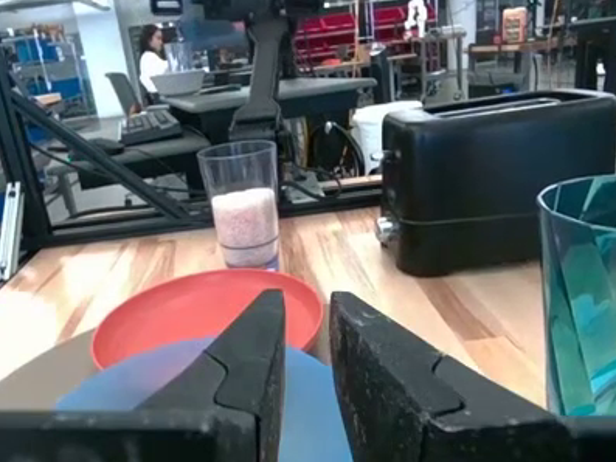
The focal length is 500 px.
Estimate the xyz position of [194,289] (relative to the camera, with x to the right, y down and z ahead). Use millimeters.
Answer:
(-117, 60, 509)

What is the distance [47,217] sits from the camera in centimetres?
75.7

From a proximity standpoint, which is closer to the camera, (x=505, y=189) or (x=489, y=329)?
(x=489, y=329)

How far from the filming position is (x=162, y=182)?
115.8 centimetres

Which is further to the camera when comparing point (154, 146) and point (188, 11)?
point (154, 146)

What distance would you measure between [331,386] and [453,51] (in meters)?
5.008

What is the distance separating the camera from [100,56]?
174.23 inches

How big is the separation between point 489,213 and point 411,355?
0.480 metres

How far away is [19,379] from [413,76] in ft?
15.856

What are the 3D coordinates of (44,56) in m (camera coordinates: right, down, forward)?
(-2.393, -1.585, 4.318)

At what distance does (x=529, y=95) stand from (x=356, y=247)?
274 mm

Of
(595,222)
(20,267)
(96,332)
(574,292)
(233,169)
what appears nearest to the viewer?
(574,292)

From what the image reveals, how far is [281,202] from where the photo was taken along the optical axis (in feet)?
2.639

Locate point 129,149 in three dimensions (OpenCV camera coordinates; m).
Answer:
(-0.419, -0.191, 1.141)

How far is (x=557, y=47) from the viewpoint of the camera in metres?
4.665

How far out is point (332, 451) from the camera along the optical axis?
0.901 feet

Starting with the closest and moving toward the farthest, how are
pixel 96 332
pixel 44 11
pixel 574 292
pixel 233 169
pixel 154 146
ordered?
pixel 574 292 → pixel 96 332 → pixel 233 169 → pixel 154 146 → pixel 44 11

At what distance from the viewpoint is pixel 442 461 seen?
5.7cm

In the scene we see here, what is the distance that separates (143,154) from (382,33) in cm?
410.1

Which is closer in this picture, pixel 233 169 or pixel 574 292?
pixel 574 292

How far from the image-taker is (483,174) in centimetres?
51.1

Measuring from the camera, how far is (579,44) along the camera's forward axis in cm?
465.4

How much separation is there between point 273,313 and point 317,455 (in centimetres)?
21.7
